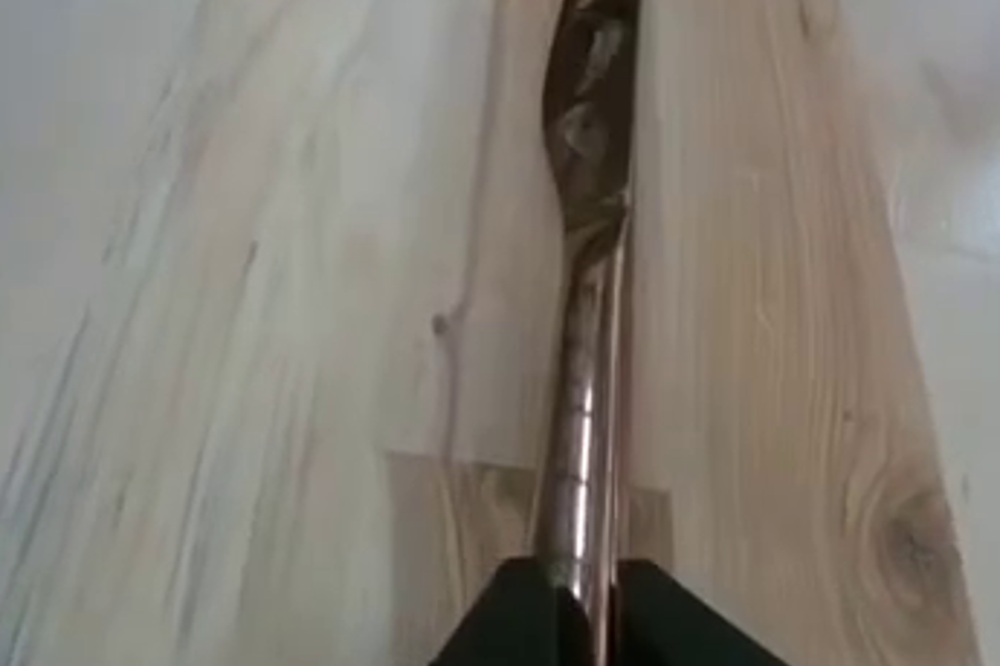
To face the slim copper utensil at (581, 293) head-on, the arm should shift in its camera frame up.
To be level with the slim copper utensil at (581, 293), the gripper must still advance 2.1 cm.
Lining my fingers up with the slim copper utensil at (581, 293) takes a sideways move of 0.3 cm left.
